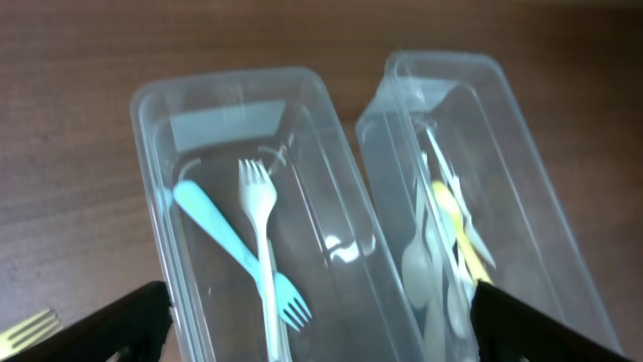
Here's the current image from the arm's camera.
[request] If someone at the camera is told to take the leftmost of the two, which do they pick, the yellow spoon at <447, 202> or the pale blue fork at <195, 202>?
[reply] the pale blue fork
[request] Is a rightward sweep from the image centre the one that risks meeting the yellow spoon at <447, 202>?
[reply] yes
